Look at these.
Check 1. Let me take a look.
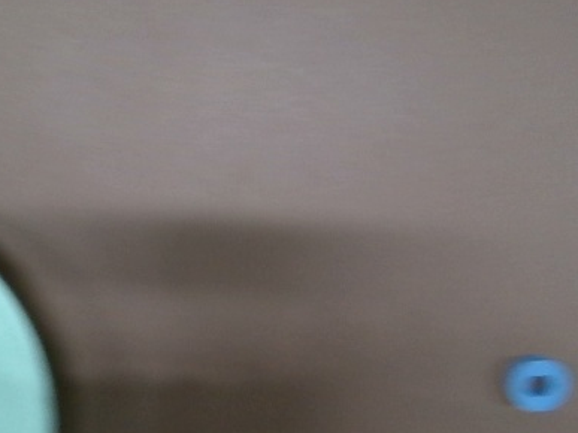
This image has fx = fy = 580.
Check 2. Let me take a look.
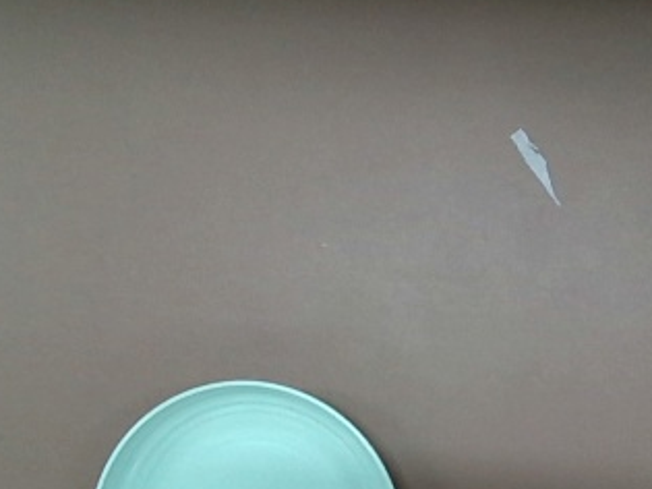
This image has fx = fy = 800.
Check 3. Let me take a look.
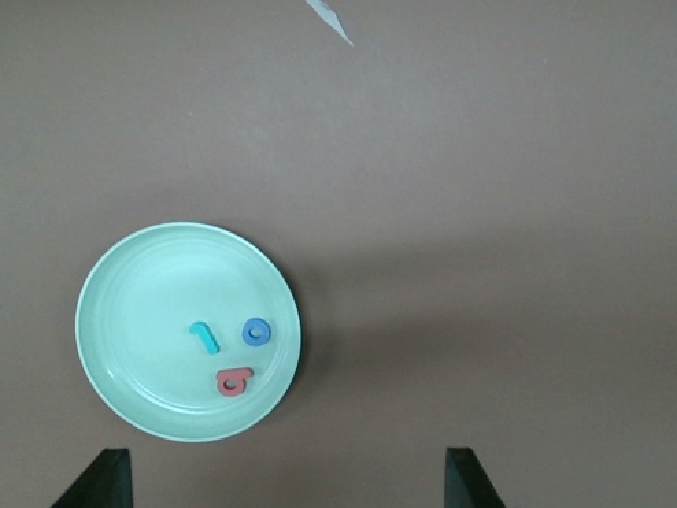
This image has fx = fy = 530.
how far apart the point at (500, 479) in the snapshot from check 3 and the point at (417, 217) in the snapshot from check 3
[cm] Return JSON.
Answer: {"estimate_cm": 26}
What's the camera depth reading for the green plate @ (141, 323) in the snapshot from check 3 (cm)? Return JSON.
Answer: {"estimate_cm": 48}
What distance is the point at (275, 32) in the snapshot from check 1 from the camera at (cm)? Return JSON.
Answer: {"estimate_cm": 25}
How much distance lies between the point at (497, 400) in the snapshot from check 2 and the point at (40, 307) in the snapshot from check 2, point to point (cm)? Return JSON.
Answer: {"estimate_cm": 31}
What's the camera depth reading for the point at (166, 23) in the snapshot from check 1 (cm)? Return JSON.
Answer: {"estimate_cm": 25}
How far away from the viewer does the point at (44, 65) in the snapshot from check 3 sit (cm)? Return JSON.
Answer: {"estimate_cm": 45}
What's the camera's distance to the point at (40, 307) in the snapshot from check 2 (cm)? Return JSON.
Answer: {"estimate_cm": 55}
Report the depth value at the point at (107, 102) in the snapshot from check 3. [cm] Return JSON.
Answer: {"estimate_cm": 46}
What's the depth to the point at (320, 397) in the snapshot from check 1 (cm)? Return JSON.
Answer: {"estimate_cm": 27}
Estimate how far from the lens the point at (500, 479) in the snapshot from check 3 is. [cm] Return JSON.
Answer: {"estimate_cm": 50}
